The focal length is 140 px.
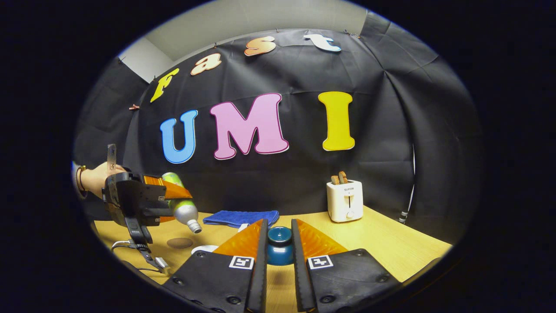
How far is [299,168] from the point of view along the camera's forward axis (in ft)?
2.05

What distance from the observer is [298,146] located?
1.986 feet

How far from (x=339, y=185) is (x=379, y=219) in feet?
0.72

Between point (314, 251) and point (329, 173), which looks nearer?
point (314, 251)

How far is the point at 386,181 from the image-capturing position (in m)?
0.46

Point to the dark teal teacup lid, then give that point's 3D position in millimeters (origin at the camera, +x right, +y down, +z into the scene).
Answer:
(279, 247), at (0, 82, 94)

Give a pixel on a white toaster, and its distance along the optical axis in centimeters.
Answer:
(344, 201), 42.0 centimeters

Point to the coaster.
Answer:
(179, 242)

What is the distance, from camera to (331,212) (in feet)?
1.55

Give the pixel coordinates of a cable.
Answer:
[147, 269]

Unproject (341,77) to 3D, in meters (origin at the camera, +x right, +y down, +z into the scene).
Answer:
(0.304, -0.458, 0.513)

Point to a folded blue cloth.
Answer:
(241, 217)

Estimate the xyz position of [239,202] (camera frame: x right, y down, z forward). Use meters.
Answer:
(-0.206, 0.249, 0.672)

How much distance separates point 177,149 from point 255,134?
1.640 ft

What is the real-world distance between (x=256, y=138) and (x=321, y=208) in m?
0.50

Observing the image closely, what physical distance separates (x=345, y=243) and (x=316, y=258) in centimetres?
33.6

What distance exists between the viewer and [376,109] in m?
0.47

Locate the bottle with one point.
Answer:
[185, 211]

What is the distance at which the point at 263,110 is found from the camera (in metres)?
0.61

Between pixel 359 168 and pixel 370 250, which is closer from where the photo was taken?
pixel 370 250

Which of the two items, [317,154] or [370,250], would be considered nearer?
[370,250]

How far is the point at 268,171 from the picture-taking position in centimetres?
64.2

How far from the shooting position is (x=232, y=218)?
1.935ft
